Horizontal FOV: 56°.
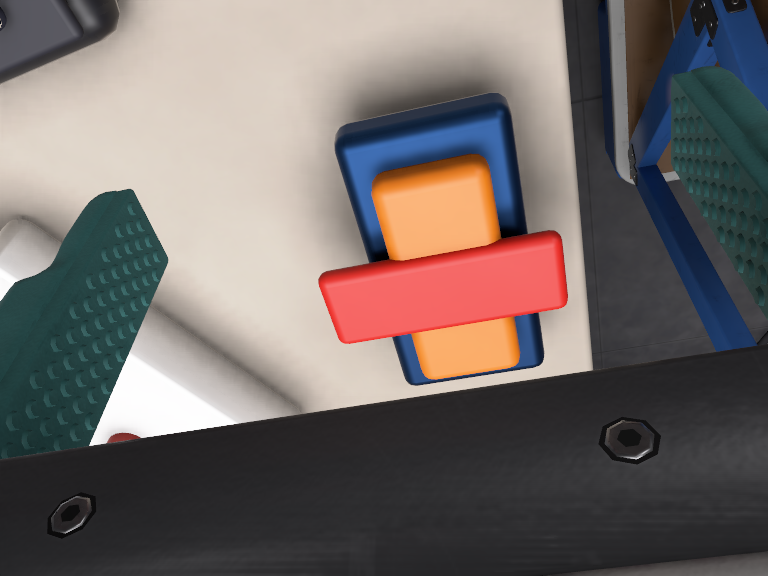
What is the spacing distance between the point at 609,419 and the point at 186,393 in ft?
1.391

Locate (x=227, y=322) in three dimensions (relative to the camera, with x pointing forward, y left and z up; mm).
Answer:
(484, 106, -23)

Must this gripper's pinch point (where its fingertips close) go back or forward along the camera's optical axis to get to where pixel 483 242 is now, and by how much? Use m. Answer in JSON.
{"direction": "forward", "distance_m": 0.216}

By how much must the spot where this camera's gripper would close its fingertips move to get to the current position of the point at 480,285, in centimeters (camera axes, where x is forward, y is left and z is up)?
(22.7, -4.8, -2.2)

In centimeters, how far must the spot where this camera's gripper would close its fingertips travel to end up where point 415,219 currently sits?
20.9

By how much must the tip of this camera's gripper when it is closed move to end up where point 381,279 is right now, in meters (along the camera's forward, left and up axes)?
(0.226, 0.004, -0.019)

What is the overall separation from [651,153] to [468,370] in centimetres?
71.4

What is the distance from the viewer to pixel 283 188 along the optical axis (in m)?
0.420

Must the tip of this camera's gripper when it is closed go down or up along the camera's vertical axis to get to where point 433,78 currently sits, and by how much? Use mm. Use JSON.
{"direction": "up", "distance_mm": 87}

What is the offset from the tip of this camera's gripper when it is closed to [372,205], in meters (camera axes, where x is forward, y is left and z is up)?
(0.224, 0.009, 0.019)

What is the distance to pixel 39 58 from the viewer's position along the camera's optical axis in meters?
0.347

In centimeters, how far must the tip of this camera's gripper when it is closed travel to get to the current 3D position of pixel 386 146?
20.8

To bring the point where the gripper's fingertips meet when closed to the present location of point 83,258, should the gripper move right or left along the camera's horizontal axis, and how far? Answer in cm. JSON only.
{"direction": "left", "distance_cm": 5.8}

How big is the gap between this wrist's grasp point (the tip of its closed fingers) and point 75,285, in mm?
66

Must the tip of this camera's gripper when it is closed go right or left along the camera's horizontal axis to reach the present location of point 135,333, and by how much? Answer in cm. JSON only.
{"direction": "left", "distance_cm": 5.3}

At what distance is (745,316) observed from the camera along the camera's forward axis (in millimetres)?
1509

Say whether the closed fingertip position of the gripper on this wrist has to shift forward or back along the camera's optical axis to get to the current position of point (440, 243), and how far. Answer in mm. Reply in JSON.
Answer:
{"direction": "forward", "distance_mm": 217}

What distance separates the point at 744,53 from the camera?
1.983ft

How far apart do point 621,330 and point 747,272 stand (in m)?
1.500

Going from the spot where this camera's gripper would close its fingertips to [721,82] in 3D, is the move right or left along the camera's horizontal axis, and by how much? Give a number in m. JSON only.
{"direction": "right", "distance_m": 0.057}
